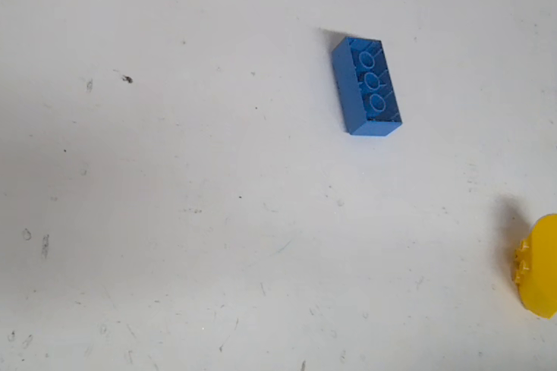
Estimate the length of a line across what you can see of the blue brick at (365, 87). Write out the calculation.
Real span: about 7.1 cm
Edge pixels: (354, 37), (376, 135)
Span in the image = sqrt((376 - 354)^2 + (135 - 37)^2) = 100 px
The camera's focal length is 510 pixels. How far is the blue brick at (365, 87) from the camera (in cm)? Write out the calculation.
Distance from the camera = focal length * real span / span in the image = 510 * 7.1 / 100 = 36.2 cm
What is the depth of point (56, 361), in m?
0.251
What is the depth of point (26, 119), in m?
0.283
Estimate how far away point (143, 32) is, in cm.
32.9
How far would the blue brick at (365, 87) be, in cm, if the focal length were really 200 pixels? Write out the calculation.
Distance from the camera = focal length * real span / span in the image = 200 * 7.1 / 100 = 14.2 cm
